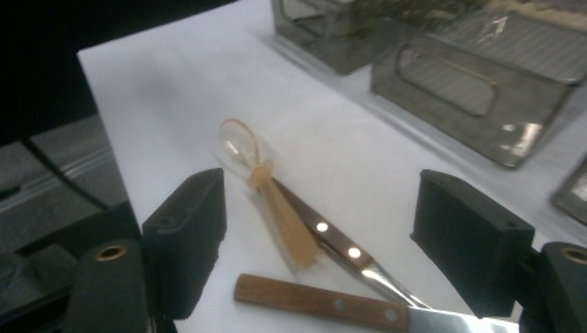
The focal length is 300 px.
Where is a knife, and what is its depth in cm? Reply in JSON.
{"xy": [350, 255], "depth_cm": 18.6}
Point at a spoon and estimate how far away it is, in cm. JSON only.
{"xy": [237, 135], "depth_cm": 28.4}
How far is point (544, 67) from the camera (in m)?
0.30
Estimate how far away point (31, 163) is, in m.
1.24
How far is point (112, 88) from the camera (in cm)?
36.3
